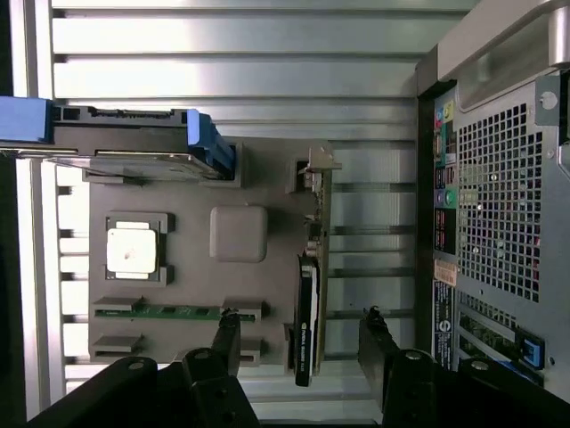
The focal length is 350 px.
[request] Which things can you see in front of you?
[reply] Computer case, grey parts holder, processor chip, green memory stick, circuit board, drive caddy with blue ends, slotted metal table, black gripper fingers
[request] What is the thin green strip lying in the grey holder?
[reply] It looks like a computer memory module.
[request] Who's closer to the camera, the grey moulded parts holder at column 183, row 205 or point column 552, row 244? Reply in plain English.
[reply] Point column 552, row 244 is in front.
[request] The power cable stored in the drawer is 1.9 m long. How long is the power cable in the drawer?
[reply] 1.9 m
[request] For this photo, is point column 101, row 176 or point column 132, row 135 closer to the camera? Reply in plain English.
[reply] It looks like point column 132, row 135 is nearer.
[request] Which one's further back, point column 467, row 166 or the slotted aluminium table at column 232, row 53? Reply in plain English.
[reply] The slotted aluminium table at column 232, row 53 is the more distant one.
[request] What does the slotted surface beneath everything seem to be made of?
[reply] It seems to be made of silvery metal, probably aluminium.
